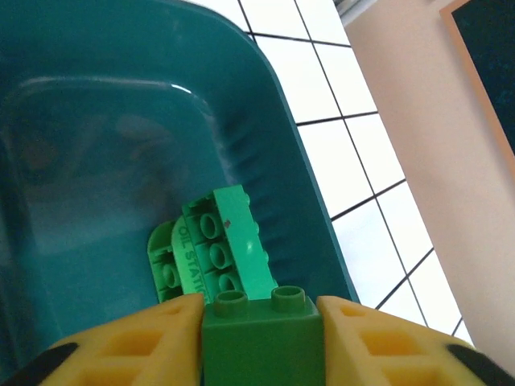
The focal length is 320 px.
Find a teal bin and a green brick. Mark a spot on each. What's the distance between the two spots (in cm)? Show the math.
Teal bin: at (142, 106), depth: about 21.1 cm
Green brick: at (258, 342), depth: about 7.6 cm
Difference in the image plane: about 12.1 cm
Depth difference = 21.1 - 7.6 = 13.5 cm
Total distance = sqrt(difference in the image plane^2 + depth difference^2) = sqrt(12.1^2 + 13.5^2) = 18.1 cm
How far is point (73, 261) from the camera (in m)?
0.162
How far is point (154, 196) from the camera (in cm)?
20.1
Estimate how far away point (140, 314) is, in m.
0.077
